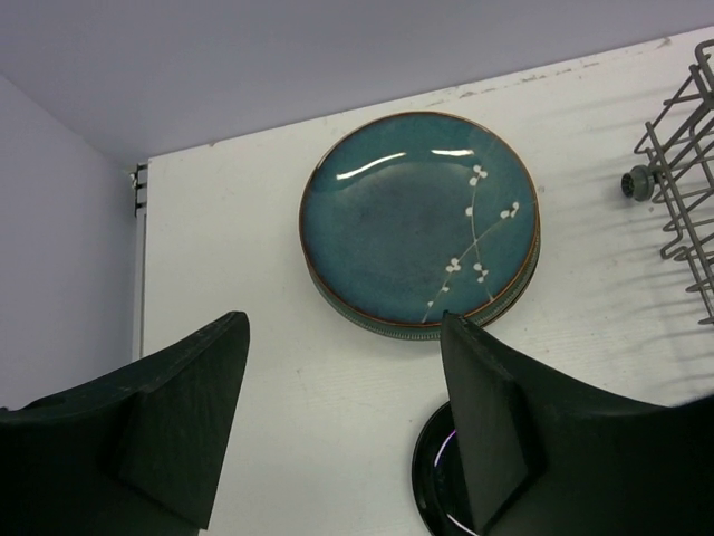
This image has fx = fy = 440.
How far does the spot at pixel (x=211, y=235) lie from the point of view of this shot? 52.0cm.
Please compare the spot at pixel (x=442, y=251) and the spot at pixel (x=81, y=436) and say which is nearer to the camera. The spot at pixel (x=81, y=436).
The spot at pixel (x=81, y=436) to the spot at pixel (x=95, y=108), how far? 53.6cm.
Judging from the image, how far is the spot at pixel (x=580, y=321) from the spot at pixel (x=21, y=75)? 60.4cm.
Depth of the spot at pixel (x=580, y=321) from the viewer? 41.5cm.
The spot at pixel (x=228, y=73) — depth? 46.5cm.
